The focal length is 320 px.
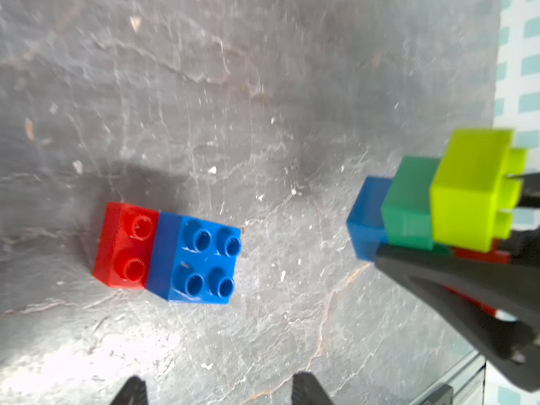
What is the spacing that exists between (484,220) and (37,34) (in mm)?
181

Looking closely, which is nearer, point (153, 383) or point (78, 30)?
point (78, 30)

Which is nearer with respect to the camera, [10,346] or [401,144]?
[10,346]

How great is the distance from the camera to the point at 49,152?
0.381 ft

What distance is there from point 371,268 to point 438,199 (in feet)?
0.64

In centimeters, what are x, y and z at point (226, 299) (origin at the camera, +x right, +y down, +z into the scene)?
(-1.9, 3.9, 13.5)

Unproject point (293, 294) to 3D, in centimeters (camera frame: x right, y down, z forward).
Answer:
(1.5, 6.1, 23.5)

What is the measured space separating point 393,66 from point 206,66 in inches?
9.06

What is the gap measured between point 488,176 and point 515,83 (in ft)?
2.16

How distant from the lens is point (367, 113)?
1.001 ft

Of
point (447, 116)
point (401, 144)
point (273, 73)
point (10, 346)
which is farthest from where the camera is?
point (447, 116)

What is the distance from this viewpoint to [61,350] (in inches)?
4.75

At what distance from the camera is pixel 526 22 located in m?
0.66

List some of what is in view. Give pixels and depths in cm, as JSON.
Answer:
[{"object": "blue end brick", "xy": [367, 221], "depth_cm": 17.4}, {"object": "lime brick", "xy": [472, 191], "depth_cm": 13.0}, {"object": "red brick", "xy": [126, 245], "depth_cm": 12.2}, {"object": "dark green brick", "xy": [407, 211], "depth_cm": 15.2}]

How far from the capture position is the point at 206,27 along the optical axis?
0.17 metres

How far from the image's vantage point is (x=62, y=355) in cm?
12.1

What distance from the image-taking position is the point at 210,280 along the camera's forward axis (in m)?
0.13

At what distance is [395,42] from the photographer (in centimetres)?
34.0
